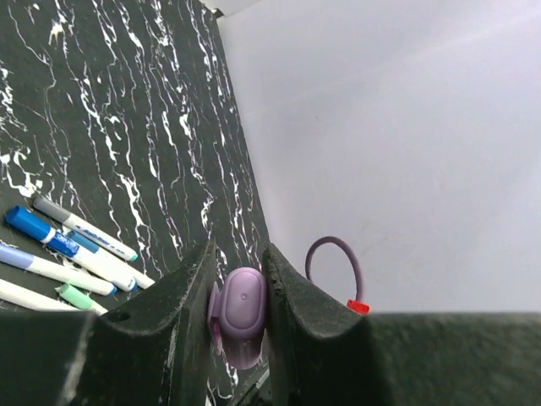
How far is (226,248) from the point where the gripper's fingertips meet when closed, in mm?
460

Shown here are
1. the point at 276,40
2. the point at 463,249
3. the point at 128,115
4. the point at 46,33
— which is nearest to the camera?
the point at 46,33

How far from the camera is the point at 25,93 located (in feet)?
1.039

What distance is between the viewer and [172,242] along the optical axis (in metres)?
0.469

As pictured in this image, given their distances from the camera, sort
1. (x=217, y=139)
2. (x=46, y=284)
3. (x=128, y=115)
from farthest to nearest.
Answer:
(x=217, y=139) > (x=128, y=115) > (x=46, y=284)

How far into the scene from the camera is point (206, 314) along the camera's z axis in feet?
0.374

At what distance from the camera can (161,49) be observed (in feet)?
1.823

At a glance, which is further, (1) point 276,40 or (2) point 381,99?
(1) point 276,40

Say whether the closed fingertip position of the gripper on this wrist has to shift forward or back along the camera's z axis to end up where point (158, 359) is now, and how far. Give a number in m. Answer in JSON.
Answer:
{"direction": "back", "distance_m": 0.095}

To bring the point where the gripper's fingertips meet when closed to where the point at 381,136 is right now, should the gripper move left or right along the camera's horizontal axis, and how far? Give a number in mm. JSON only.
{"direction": "right", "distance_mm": 232}

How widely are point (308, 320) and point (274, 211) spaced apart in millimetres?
737

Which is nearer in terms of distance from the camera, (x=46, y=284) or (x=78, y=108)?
(x=46, y=284)

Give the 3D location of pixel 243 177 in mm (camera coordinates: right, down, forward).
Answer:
(-55, -52, 737)

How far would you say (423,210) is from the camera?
2.387 feet

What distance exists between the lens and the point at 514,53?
26.28 inches

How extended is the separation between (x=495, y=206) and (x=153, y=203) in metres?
0.603

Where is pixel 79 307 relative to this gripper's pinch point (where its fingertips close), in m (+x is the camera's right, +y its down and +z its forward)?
(-0.157, 0.073, 0.164)

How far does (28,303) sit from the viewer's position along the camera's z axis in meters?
0.269

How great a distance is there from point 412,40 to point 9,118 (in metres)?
0.693

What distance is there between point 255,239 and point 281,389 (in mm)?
635

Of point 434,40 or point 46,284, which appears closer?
point 46,284

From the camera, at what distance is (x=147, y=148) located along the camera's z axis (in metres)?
0.467

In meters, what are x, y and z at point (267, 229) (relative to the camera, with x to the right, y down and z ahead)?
(-0.008, 0.057, 0.790)

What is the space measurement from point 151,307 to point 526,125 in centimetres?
76.8

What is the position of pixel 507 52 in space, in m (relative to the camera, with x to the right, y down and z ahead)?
(0.415, -0.264, 0.670)

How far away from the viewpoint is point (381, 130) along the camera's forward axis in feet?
2.442

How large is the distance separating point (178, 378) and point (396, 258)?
28.86 inches
